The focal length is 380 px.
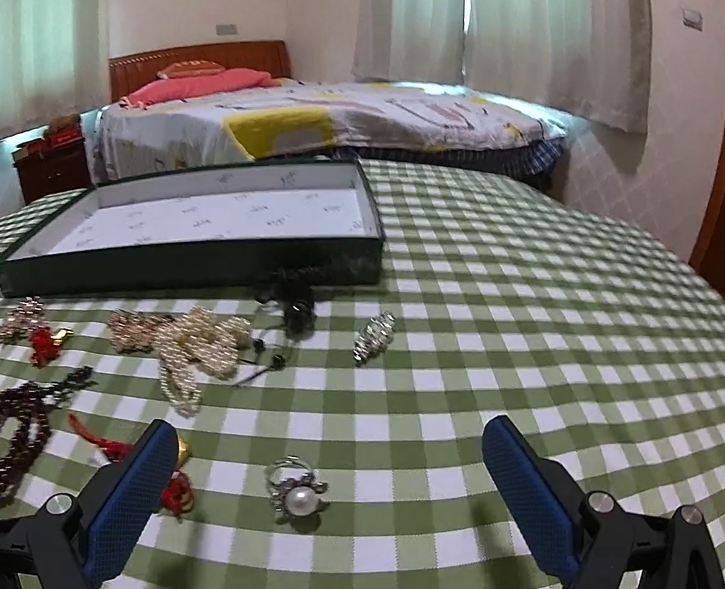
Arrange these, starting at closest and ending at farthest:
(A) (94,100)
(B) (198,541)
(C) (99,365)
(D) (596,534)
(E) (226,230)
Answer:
(D) (596,534), (B) (198,541), (C) (99,365), (E) (226,230), (A) (94,100)

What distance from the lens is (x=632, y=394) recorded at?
174 mm

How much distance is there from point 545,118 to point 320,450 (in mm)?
1758

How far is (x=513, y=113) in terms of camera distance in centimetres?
132.8

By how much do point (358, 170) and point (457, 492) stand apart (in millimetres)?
331

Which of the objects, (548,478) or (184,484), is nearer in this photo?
(548,478)

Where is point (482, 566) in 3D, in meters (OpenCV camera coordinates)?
(0.045, 0.093, 0.102)

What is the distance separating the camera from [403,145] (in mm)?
835

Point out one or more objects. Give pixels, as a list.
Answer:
- pearl ring (299, 493)

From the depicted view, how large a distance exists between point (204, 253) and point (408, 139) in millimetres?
735

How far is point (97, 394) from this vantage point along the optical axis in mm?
155

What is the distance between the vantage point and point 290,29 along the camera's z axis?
241.1 cm

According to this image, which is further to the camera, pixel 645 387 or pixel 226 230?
pixel 226 230

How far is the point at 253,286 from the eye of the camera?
0.24 m

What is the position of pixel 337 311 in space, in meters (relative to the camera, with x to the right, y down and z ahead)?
(-0.015, 0.010, 0.227)

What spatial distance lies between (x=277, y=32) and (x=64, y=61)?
5.393ft

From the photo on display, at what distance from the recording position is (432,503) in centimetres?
12.6

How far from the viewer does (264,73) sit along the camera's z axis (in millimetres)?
2082
